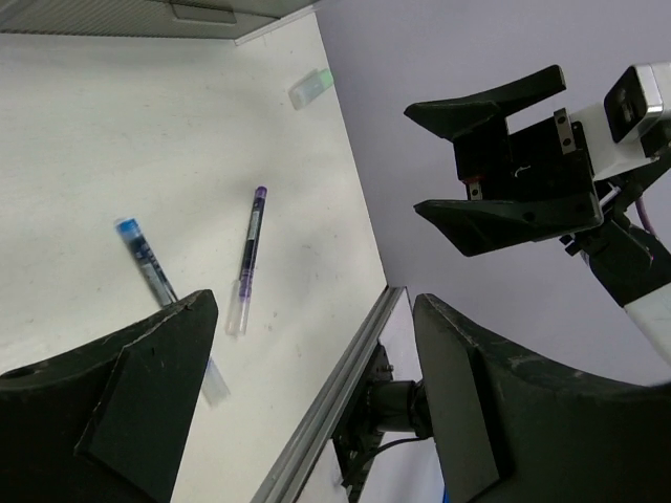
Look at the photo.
Distance (the blue pen seen at (x=143, y=261), the desk seen at (x=127, y=137)): 3.2 in
shallower of the desk seen at (x=127, y=137) and the rail seen at (x=326, y=402): the desk
depth offset the small pale block seen at (x=306, y=88) relative to the purple pen seen at (x=249, y=259): 5.8 in
